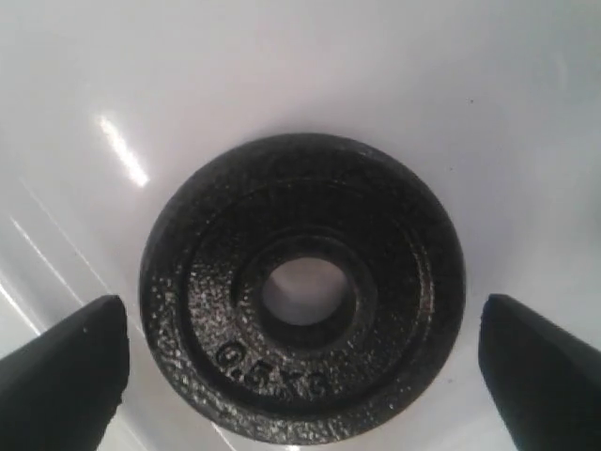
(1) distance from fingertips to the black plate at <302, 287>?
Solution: 2.5 cm
